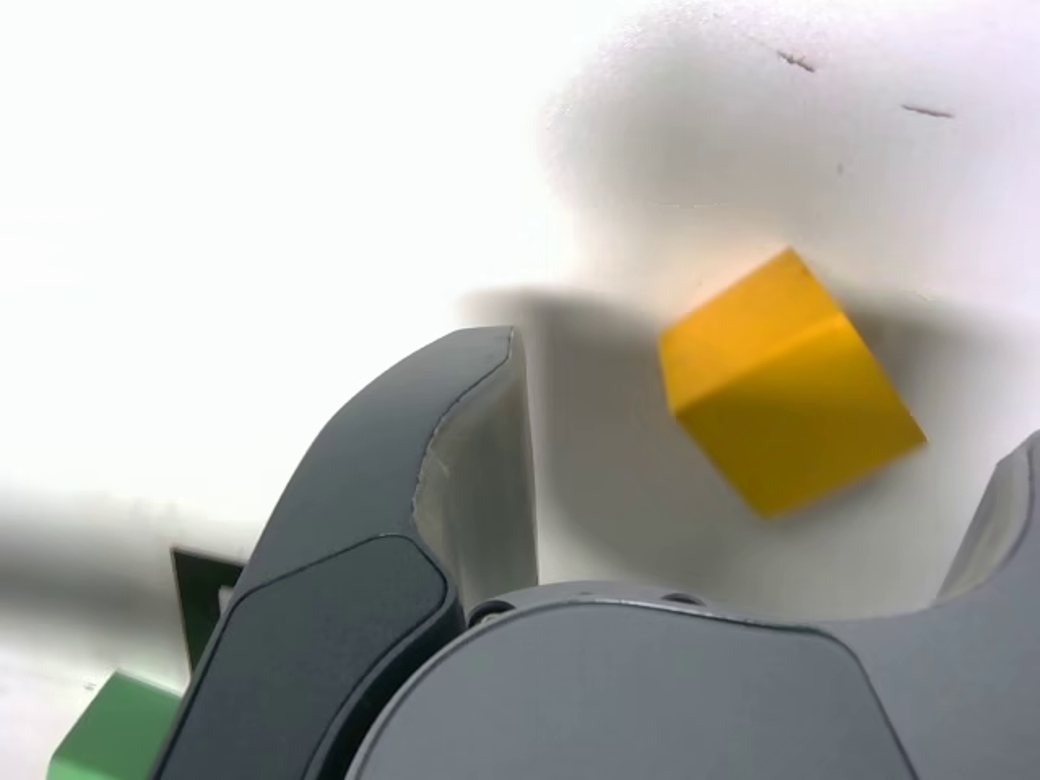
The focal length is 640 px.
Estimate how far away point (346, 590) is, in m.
0.070
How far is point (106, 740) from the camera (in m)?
0.268
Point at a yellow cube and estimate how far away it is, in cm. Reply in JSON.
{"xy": [777, 389], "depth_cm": 13.8}
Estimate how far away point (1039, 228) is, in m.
0.149
